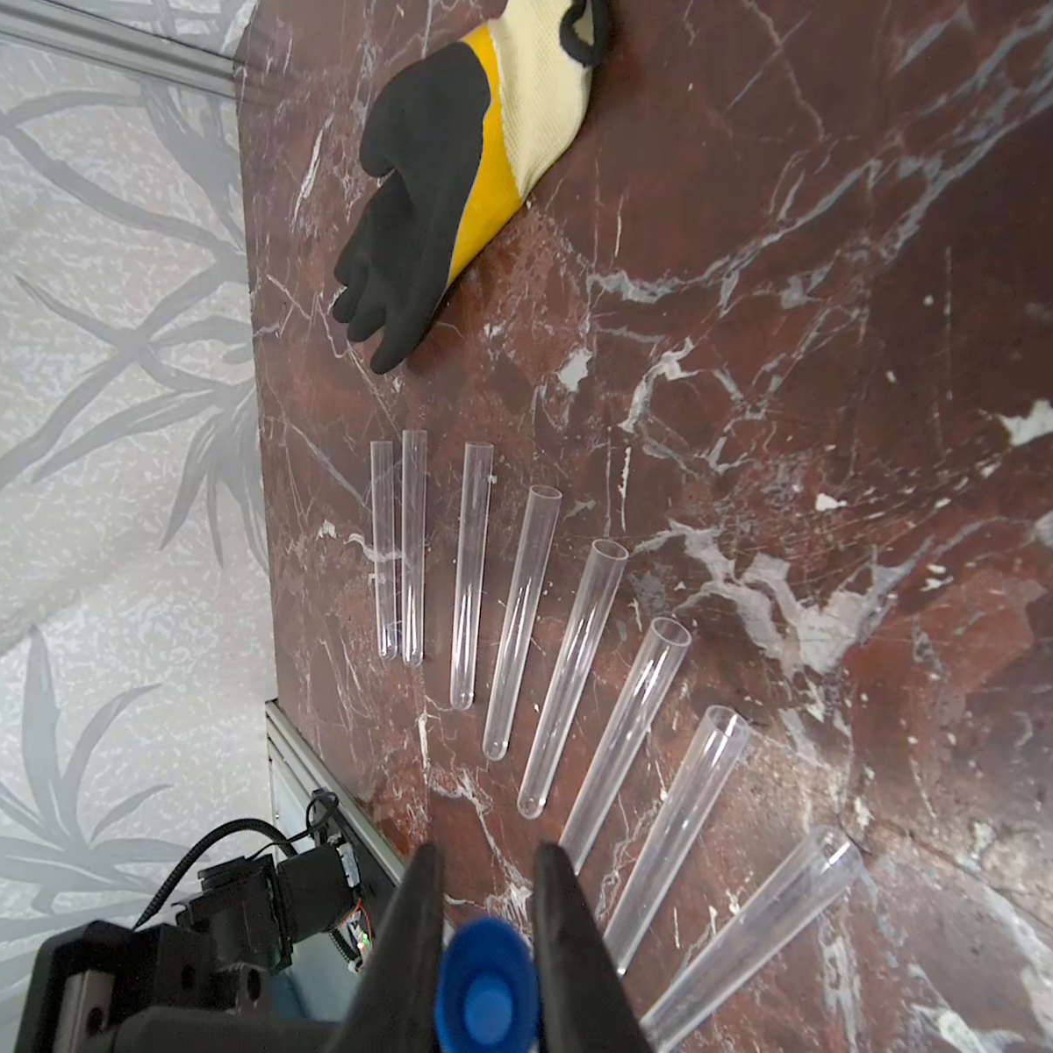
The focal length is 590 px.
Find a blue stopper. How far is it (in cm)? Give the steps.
Location: (489, 977)
Endpoints: (438, 984), (536, 984)
Size in pixels = 536 − 438 = 98 px
Actual size ≈ 1.1 cm
Depth = focal length × actual size ÷ size in pixels = 590 × 1.1 ÷ 98 = 6.6 cm
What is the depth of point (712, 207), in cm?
19.9
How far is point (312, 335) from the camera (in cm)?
52.1
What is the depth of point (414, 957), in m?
0.067
